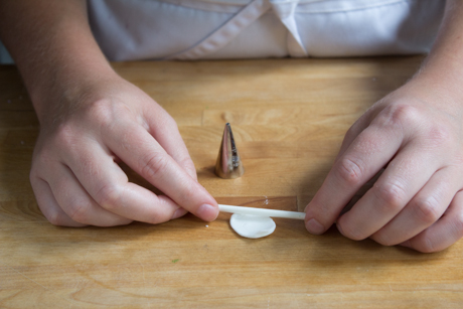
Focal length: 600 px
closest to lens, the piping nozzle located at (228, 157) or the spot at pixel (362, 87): piping nozzle located at (228, 157)
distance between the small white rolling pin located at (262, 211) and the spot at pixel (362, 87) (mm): 141
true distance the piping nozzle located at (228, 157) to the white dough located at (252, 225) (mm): 46
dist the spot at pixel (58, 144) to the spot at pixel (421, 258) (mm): 211
